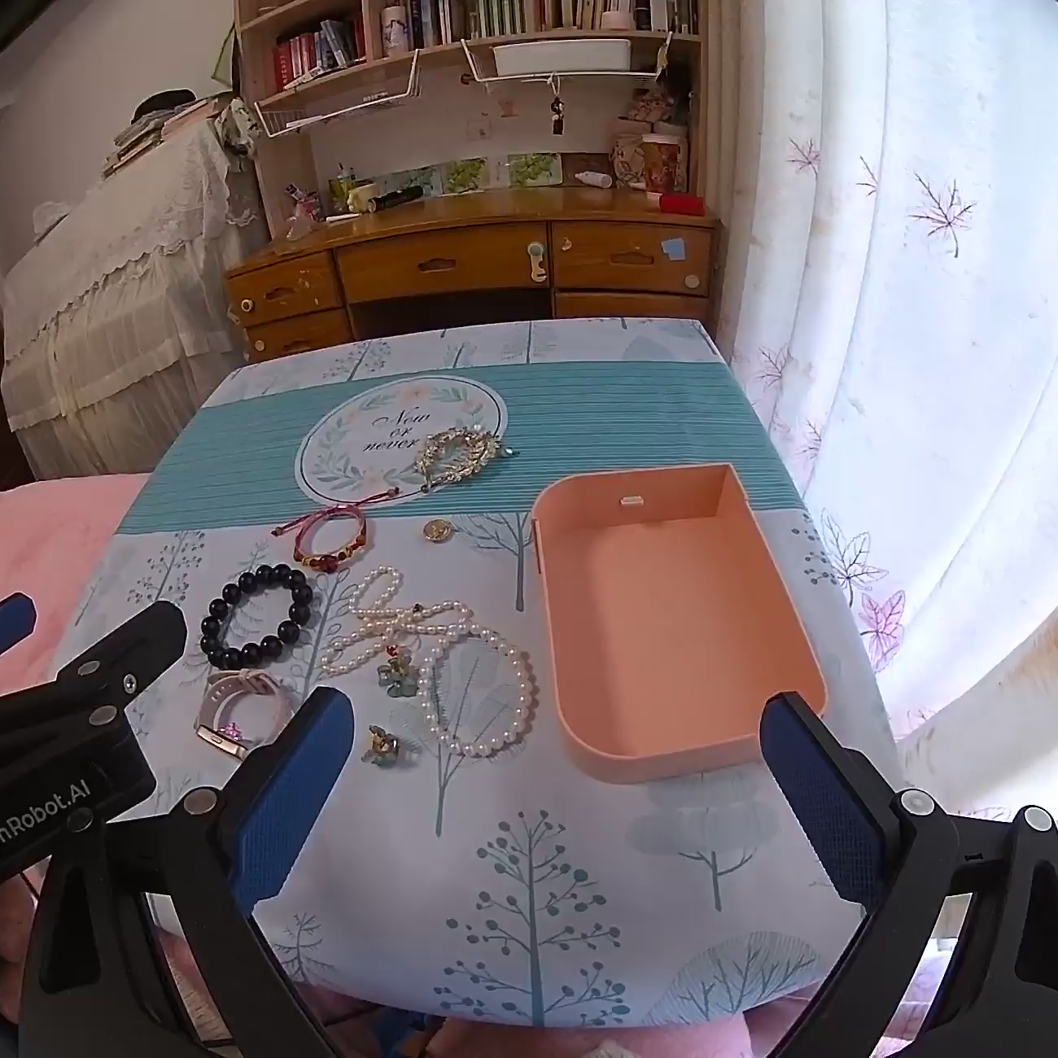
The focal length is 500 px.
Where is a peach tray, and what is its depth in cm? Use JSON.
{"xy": [676, 630], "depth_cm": 28.6}
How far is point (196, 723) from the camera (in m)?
0.25
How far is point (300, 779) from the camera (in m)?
0.08
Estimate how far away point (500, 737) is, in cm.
25.0
